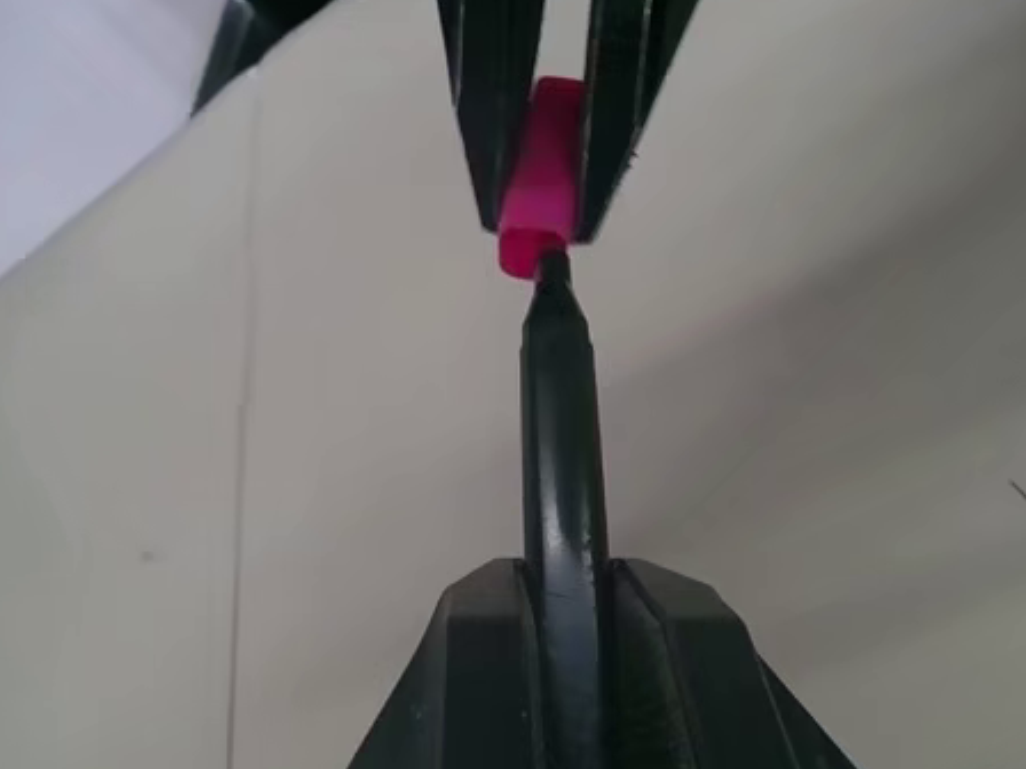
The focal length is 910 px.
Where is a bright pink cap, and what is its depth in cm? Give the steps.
Location: (537, 223)
Edges: (527, 277), (563, 79)
Apparent size = √((563 - 527)² + (277 - 79)²) = 201 px
Real size ≈ 2.5 cm
Depth = focal length × real size / apparent size = 910 × 2.5 / 201 = 11.3 cm
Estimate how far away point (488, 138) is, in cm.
10.8
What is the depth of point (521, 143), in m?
0.11
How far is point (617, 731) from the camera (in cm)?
8.1
